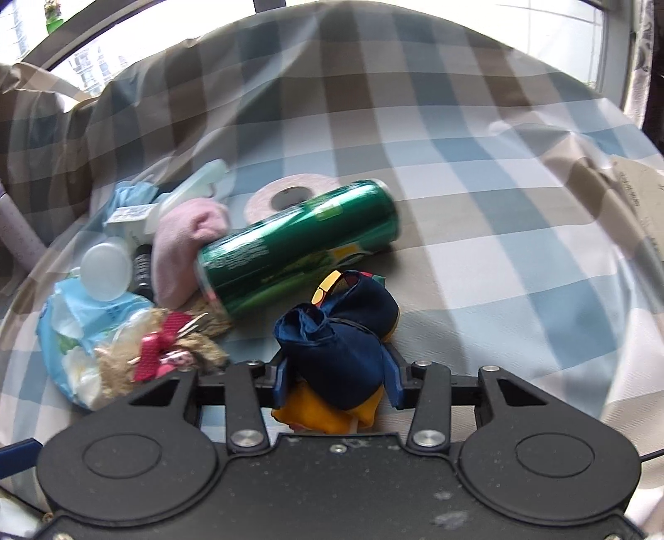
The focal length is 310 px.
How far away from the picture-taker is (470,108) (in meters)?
0.368

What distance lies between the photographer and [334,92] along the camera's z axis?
37.1 cm

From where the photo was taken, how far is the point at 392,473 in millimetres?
51

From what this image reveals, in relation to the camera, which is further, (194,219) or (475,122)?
(475,122)

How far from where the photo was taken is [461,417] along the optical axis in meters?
0.148

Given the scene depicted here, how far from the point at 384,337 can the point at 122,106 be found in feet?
1.744

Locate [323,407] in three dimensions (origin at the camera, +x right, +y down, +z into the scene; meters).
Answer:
(-0.006, 0.054, 0.118)

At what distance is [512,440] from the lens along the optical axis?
54 mm

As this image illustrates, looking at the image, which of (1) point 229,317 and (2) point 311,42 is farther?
(2) point 311,42

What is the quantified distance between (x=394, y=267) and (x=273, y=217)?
94mm

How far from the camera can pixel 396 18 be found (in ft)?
1.177

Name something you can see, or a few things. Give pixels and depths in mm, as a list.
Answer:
- checked cloth [477,233]: 237 mm
- pink sock [183,241]: 197 mm
- green can [297,249]: 193 mm

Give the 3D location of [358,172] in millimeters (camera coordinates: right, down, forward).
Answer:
(22, -112, 325)

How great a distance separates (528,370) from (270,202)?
0.249m

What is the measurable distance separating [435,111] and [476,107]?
6.8cm

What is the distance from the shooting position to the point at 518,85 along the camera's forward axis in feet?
1.177

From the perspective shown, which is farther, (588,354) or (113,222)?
(113,222)

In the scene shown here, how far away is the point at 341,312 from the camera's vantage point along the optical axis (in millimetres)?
147
